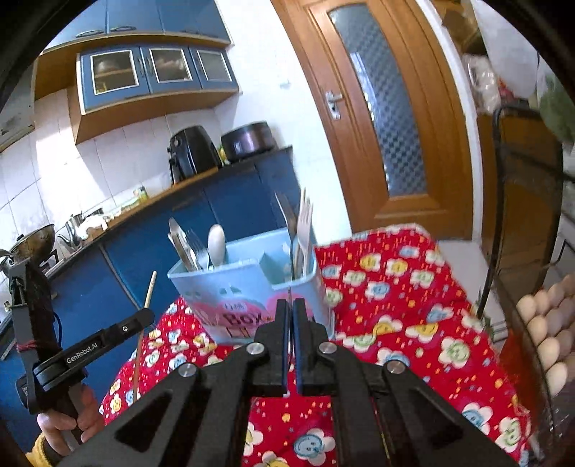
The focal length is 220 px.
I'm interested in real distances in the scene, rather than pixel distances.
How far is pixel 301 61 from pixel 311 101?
0.937ft

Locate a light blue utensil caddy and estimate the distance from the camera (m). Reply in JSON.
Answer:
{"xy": [234, 287], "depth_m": 0.237}

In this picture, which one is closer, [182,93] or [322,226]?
[182,93]

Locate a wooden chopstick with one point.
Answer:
(150, 287)

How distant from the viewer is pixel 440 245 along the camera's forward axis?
117.8 cm

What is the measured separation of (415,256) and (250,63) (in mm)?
1585

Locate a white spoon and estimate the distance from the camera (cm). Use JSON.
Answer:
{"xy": [216, 244], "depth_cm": 28.5}

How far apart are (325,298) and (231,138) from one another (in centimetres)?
120.8

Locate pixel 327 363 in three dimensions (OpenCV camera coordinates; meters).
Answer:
(0.015, 0.042, 0.073)

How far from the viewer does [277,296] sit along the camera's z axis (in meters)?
0.23

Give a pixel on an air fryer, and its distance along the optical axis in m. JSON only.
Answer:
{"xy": [191, 155], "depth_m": 0.937}

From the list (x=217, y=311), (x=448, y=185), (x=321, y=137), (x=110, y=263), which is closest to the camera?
(x=217, y=311)

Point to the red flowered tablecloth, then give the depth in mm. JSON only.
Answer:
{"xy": [395, 305], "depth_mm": 268}

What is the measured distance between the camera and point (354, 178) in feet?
4.18

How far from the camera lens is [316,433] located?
0.505 ft

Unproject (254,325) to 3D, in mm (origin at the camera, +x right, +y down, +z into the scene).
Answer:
(-43, 96, 264)

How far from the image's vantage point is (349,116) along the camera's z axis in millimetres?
1075

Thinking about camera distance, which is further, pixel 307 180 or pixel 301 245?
pixel 307 180

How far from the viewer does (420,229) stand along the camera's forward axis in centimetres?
41.1

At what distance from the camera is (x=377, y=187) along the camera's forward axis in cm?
123.8

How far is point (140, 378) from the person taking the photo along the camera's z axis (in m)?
0.27

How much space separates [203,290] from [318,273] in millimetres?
140

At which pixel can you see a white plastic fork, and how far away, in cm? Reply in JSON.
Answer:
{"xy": [304, 223], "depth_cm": 23.7}
